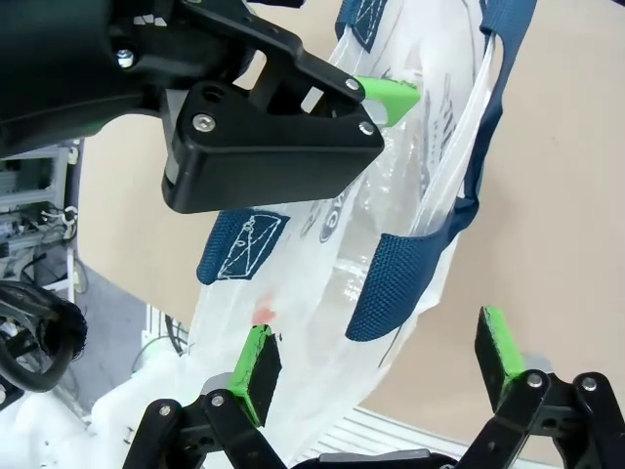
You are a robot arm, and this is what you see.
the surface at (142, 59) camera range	3.3 inches
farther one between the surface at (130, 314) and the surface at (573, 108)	the surface at (130, 314)
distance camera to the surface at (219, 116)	3.7 inches
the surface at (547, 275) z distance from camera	12.6 inches
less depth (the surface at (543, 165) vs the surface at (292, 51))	the surface at (292, 51)
